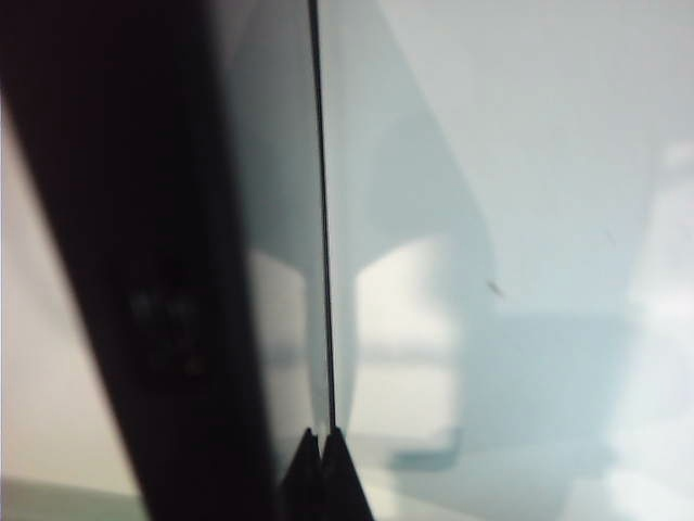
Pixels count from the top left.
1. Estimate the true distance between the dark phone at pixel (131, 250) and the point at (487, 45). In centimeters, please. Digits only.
10.0
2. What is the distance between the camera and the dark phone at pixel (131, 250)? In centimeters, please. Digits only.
13.2
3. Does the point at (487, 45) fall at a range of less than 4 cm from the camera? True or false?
False.
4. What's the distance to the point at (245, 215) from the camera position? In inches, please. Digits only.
4.9
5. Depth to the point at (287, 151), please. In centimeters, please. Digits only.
11.5
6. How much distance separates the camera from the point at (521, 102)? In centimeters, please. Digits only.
10.4
